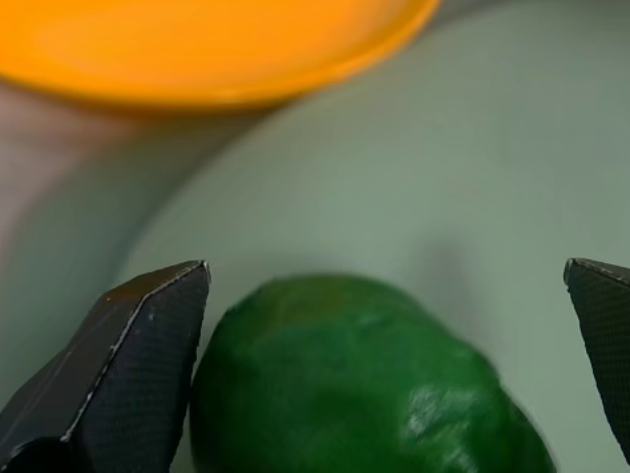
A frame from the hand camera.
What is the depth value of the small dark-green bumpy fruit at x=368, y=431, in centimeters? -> It's roughly 7.1 centimeters from the lens.
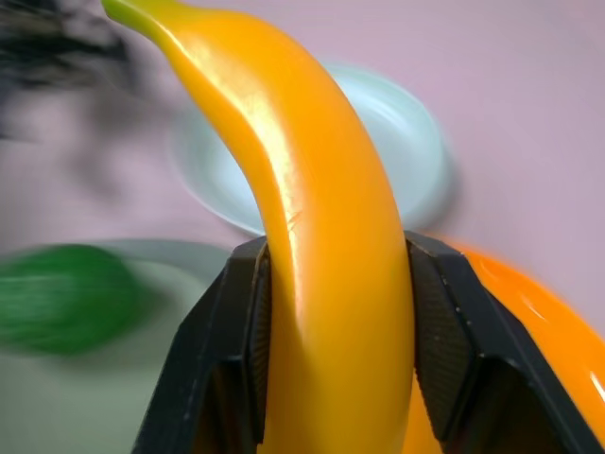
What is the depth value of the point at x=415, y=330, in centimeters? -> It's roughly 8.4 centimeters from the lens.
